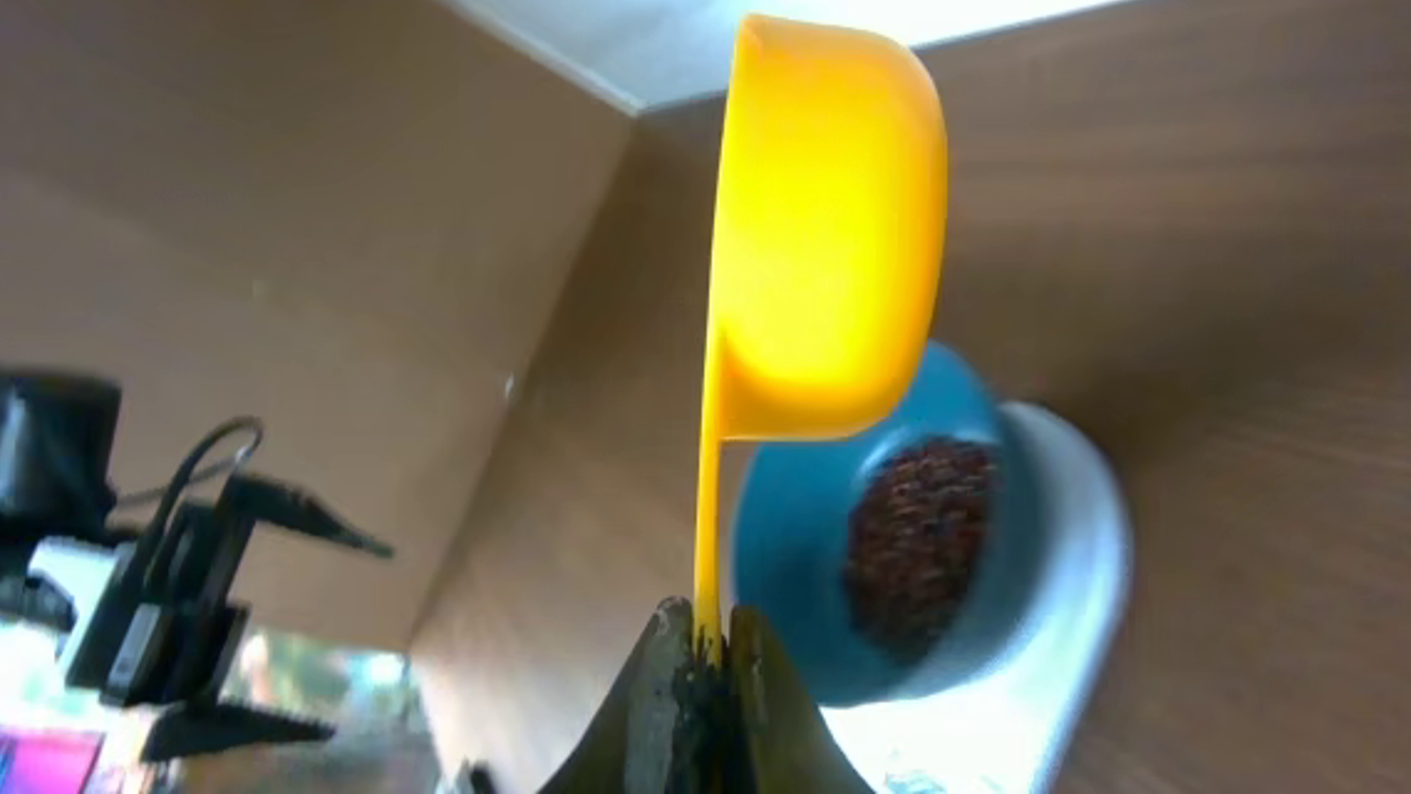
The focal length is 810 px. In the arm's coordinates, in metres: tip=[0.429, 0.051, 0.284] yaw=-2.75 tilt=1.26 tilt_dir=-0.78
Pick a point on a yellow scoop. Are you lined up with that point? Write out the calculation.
Yellow scoop: at (836, 157)
Spot straight below the gripper: below the picture
Offset right in the picture ≈ 0.029 m
Offset up in the picture ≈ 0.055 m
Picture right, in the arm's axes = (cos(yaw), sin(yaw)) = (cos(-2.75), sin(-2.75)) = (-0.924, -0.382)
Picture up, in the arm's axes = (-sin(yaw), cos(yaw)) = (0.382, -0.924)
Move = offset right × picture right + offset up × picture up = 0.029 × (-0.924, -0.382) + 0.055 × (0.382, -0.924) = (-0.006, -0.062) m
Target = tip + move = (0.429, 0.051) + (-0.006, -0.062) = (0.423, -0.011) m
Distance to move = √((-0.006)² + (-0.062)²) = 0.062 m
Lined up (within 0.02 m)? 0.062 ≥ 0.02, so no
